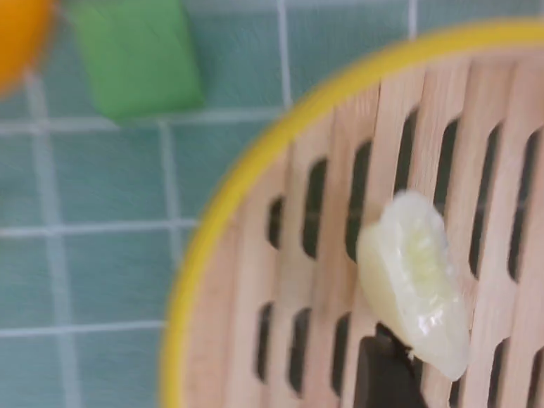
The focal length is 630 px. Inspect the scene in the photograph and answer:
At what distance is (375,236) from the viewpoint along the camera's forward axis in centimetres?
22.9

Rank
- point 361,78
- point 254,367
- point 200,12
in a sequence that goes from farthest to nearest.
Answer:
point 200,12 > point 254,367 > point 361,78

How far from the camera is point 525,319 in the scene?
247 millimetres

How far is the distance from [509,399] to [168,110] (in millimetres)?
172

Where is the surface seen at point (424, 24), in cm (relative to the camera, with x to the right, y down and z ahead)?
(6.3, -7.4, 26.9)

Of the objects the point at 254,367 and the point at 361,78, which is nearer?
the point at 361,78

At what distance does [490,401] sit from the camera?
24.8 cm

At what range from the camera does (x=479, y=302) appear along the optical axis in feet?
0.81

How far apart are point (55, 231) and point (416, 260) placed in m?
0.15

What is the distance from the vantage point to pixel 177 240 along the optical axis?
273 millimetres

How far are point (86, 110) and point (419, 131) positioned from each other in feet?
0.45

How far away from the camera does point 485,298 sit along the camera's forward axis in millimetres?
247

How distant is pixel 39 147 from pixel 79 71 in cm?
3.7

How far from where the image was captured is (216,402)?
0.23 m

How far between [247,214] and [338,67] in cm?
8.8

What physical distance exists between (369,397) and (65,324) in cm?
20.9

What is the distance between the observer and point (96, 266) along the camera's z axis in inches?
10.75

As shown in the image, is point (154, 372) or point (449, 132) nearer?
point (449, 132)

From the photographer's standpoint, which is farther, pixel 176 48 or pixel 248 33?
pixel 248 33

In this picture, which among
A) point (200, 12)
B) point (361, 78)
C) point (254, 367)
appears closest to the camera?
point (361, 78)

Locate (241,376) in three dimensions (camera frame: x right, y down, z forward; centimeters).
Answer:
(-1.1, 6.5, 23.7)

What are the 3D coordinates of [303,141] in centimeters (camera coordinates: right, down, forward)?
(1.1, -2.1, 21.8)

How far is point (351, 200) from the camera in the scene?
245mm
